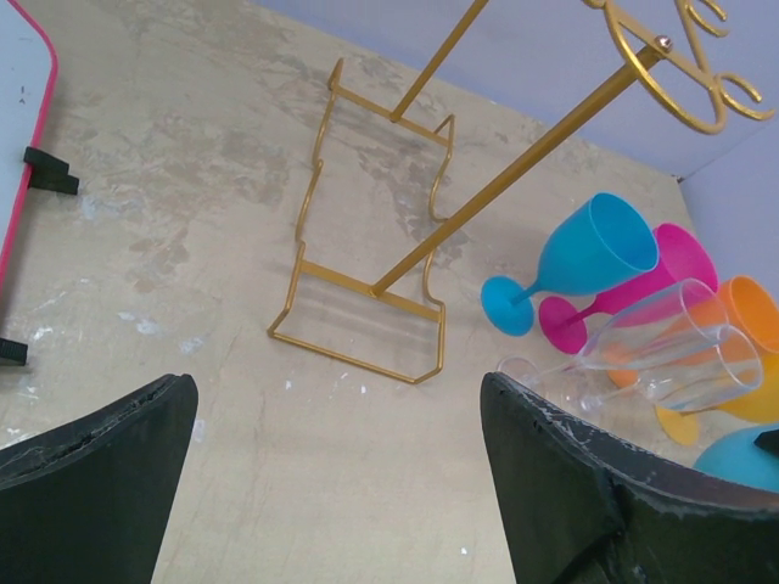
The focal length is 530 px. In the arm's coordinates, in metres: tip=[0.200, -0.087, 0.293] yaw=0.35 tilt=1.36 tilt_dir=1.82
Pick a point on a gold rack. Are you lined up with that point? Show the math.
Gold rack: at (657, 51)
Spot straight below the gripper: (184, 506)
Offset right in the image ≈ 0.138 m
Offset up in the image ≈ 0.167 m
Image right, in the arm's axes = (cos(yaw), sin(yaw)) = (cos(0.35), sin(0.35)) = (0.939, 0.343)
Image up, in the arm's axes = (-sin(yaw), cos(yaw)) = (-0.343, 0.939)
Move = offset right * image right + offset up * image up = 0.138 * (0.939, 0.343) + 0.167 * (-0.343, 0.939) = (0.072, 0.204) m
Goal = tip + move = (0.200, -0.087) + (0.072, 0.204) = (0.272, 0.117) m
Distance to move = sqrt(0.072^2 + 0.204^2) = 0.216 m
Lined up (within 0.02 m)? 0.216 >= 0.02, so no
